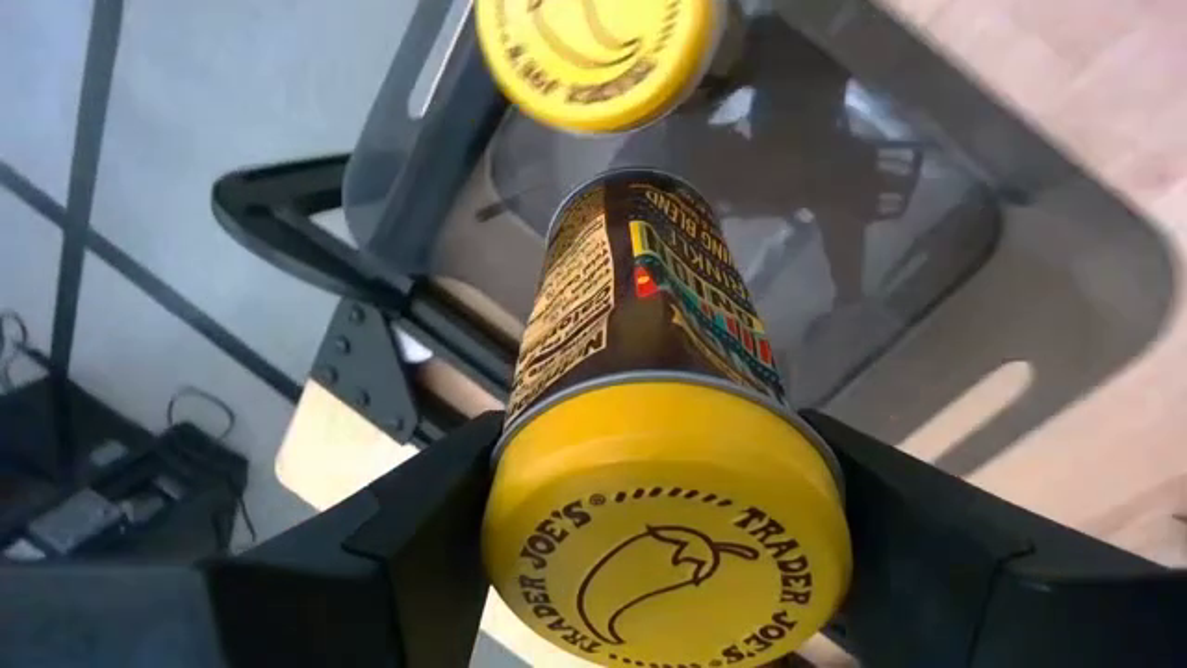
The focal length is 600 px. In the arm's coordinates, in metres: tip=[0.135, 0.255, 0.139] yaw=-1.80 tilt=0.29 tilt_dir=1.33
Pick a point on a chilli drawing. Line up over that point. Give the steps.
Chilli drawing: pixel (603, 602)
Going straight down, the gripper lands at: (653, 445)
Gap right in the picture ≈ 0.001 m
Gap up in the picture ≈ -0.002 m
Picture right, in the arm's axes = (cos(yaw), sin(yaw)) = (cos(-1.80), sin(-1.80)) = (-0.227, -0.974)
Picture up, in the arm's axes = (-sin(yaw), cos(yaw)) = (0.974, -0.227)
Move = gap right × picture right + gap up × picture up = 0.001 × (-0.227, -0.974) + (-0.002) × (0.974, -0.227) = (-0.002, -0.001) m
Target = tip + move = (0.135, 0.255) + (-0.002, -0.001) = (0.133, 0.254) m
Distance to move = √((-0.002)² + (-0.001)²) = 0.002 m
Lined up to begin with (within 0.02 m)? 0.002 < 0.02, so yes
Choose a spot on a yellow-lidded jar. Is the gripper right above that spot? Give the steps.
Yellow-lidded jar: pixel (664, 531)
Going straight down, the gripper lands at: (653, 445)
Gap right in the picture ≈ 0.009 m
Gap up in the picture ≈ 0.011 m, ignoring height (the point only appears below the landing spot because of the viewpoint)
Picture right, in the arm's axes = (cos(yaw), sin(yaw)) = (cos(-1.80), sin(-1.80)) = (-0.227, -0.974)
Picture up, in the arm's axes = (-sin(yaw), cos(yaw)) = (0.974, -0.227)
Move = gap right × picture right + gap up × picture up = 0.009 × (-0.227, -0.974) + 0.011 × (0.974, -0.227) = (0.009, -0.011) m
Target = tip + move = (0.135, 0.255) + (0.009, -0.011) = (0.144, 0.244) m
Distance to move = √(0.009² + (-0.011)²) = 0.014 m
Lined up (within 0.02 m)? 0.014 < 0.02, so yes
